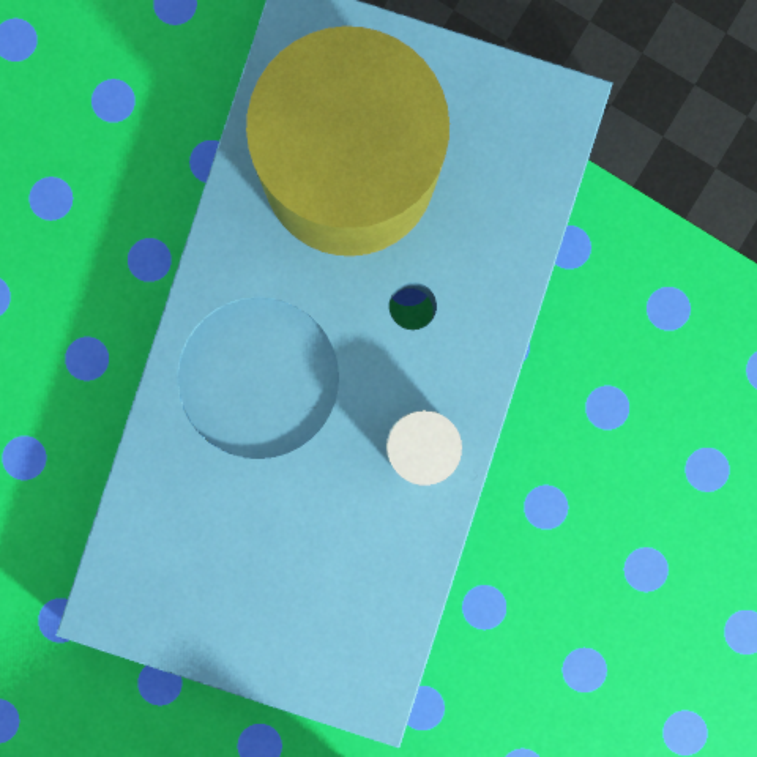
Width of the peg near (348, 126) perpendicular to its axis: 53 millimeters
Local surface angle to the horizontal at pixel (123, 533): 0°
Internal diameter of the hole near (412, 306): 15 millimeters
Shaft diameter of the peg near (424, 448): 21 millimeters
